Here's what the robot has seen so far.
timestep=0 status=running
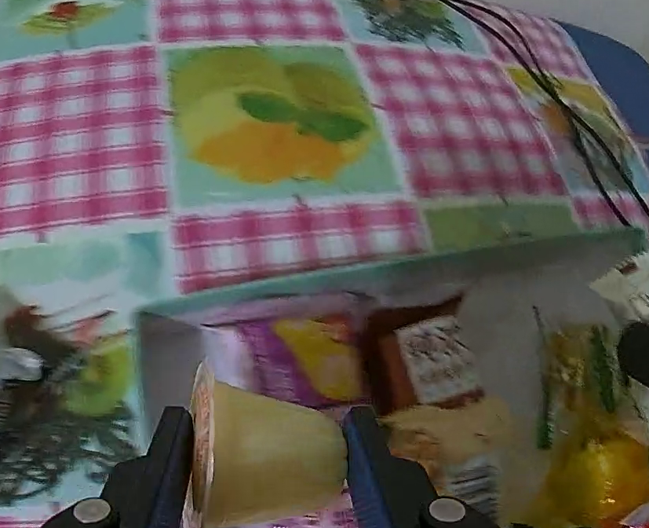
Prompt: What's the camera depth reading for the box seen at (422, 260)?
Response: 0.204 m

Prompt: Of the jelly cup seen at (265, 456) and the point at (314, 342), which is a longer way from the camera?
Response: the point at (314, 342)

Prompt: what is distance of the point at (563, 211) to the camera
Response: 0.283 m

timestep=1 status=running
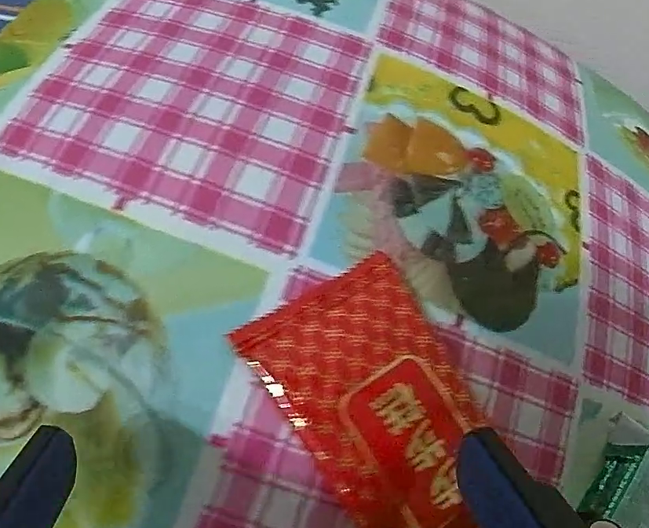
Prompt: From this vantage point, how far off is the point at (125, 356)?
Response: 0.133 m

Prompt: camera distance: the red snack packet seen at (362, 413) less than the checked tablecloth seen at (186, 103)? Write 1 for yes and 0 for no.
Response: 1

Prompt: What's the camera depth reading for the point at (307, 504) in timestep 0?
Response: 0.107 m

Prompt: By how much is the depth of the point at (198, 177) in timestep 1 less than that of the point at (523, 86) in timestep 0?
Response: 0.168 m

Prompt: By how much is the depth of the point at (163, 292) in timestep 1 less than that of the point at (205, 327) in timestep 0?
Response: 0.026 m

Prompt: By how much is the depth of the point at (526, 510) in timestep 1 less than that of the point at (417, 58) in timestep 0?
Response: 0.231 m

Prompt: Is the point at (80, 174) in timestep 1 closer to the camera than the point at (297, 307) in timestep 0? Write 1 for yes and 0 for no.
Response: 1

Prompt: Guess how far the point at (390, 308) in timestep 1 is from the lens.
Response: 0.154 m

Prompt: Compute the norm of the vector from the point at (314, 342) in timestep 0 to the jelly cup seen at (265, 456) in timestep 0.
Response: 0.065 m

